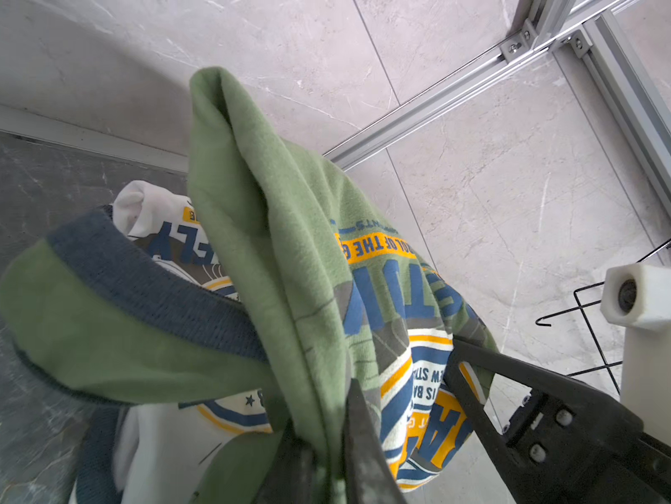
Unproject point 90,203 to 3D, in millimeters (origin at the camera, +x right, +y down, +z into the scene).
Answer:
(-188, -35, 211)

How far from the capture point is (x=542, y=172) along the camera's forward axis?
1.289 ft

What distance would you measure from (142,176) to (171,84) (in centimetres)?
8.2

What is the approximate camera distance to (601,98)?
0.37 meters

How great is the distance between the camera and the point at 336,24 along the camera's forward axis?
25.4 cm

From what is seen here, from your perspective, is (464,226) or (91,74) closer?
(91,74)

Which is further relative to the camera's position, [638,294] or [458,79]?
[458,79]

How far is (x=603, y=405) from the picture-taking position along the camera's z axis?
0.12 meters

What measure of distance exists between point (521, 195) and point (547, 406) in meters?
0.34

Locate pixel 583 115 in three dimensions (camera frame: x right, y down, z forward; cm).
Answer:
(33.1, -17.0, 37.6)

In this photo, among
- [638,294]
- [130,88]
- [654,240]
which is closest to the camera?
[638,294]

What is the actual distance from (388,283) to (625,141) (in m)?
0.43

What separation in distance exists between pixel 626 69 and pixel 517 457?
0.44 meters

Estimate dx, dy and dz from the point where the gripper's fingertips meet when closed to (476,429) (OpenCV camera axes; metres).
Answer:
(0.073, 0.035, 0.050)

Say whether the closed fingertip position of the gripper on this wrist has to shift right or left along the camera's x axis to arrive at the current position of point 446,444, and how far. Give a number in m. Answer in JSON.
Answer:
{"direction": "right", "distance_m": 0.065}

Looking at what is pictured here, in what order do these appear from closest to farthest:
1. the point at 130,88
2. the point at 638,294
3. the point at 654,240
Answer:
the point at 638,294
the point at 130,88
the point at 654,240

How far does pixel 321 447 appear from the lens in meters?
0.07

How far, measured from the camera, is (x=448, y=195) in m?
0.43

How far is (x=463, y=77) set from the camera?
1.271 feet

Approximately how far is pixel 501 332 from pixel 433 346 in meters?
0.33

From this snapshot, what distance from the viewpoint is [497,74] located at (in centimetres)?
38.9

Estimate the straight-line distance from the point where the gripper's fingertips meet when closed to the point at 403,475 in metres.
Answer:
0.09

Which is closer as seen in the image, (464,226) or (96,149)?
(96,149)

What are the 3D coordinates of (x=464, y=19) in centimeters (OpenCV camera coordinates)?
(14.4, -24.2, 30.8)

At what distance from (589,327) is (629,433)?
34.9 centimetres

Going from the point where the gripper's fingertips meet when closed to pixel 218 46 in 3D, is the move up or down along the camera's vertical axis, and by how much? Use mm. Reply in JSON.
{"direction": "up", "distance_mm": 206}

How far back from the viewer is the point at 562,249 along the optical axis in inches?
15.37
